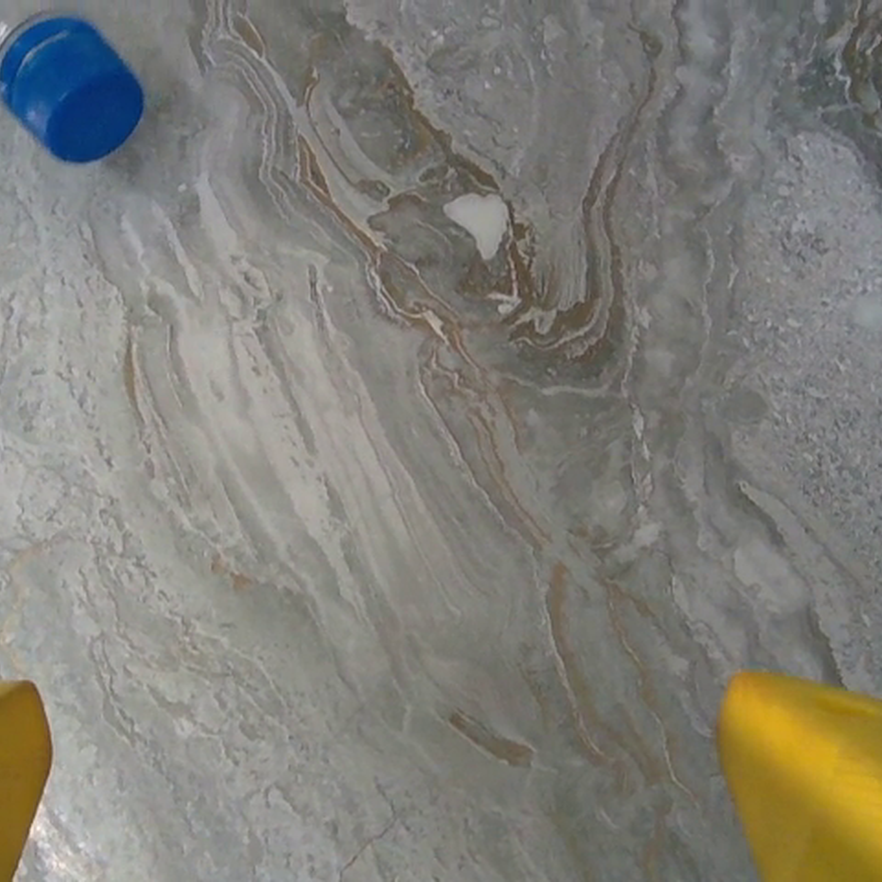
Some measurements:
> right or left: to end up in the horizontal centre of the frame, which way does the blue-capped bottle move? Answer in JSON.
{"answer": "right"}
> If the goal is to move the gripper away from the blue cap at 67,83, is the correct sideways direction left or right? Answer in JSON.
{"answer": "right"}
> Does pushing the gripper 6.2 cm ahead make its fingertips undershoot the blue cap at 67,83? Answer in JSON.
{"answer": true}
